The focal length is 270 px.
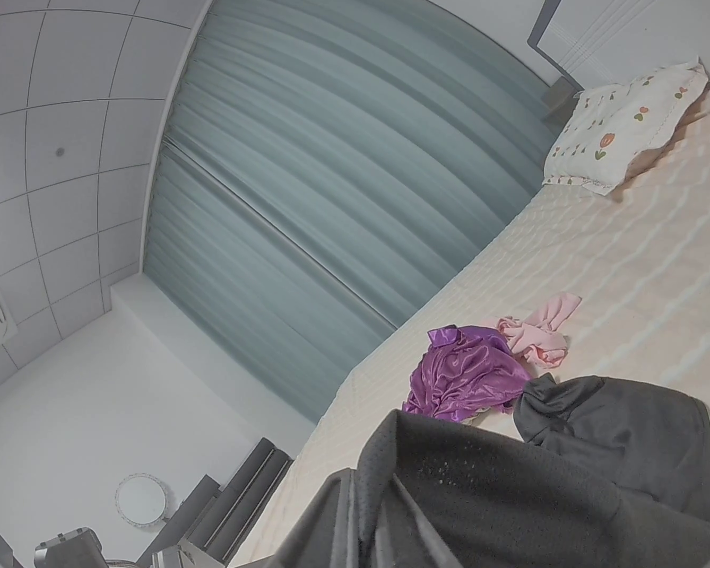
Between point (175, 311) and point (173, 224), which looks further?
point (175, 311)

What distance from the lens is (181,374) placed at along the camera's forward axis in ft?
8.24

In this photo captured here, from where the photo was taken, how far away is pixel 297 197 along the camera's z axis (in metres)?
1.83

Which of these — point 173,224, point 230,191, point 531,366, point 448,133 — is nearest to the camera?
point 531,366

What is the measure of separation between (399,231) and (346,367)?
124.0 cm

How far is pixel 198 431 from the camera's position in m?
2.33

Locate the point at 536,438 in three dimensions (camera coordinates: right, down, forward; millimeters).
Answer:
(211, 169, 246)

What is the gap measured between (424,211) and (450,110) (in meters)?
0.58

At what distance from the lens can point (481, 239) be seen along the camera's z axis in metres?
1.53

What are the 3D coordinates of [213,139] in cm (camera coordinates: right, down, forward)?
(-106.2, -113.3, 187.2)

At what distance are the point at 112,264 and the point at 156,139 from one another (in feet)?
4.58

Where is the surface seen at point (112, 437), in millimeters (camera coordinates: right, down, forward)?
(-2338, 1354, 1801)

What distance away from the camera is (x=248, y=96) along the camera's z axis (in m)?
1.66

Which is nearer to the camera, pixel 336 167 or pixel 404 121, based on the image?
pixel 404 121

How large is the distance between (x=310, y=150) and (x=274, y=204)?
46.3cm

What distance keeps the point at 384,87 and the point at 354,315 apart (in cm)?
149.4

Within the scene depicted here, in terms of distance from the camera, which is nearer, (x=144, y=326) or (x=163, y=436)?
(x=163, y=436)

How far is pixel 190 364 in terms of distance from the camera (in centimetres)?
246.9

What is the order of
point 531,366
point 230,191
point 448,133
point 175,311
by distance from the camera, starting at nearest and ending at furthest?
1. point 531,366
2. point 448,133
3. point 230,191
4. point 175,311

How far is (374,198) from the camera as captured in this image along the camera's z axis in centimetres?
166.3

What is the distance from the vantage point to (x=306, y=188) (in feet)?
5.85

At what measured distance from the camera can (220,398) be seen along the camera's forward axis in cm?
241.4

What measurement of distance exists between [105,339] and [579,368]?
379.2 centimetres
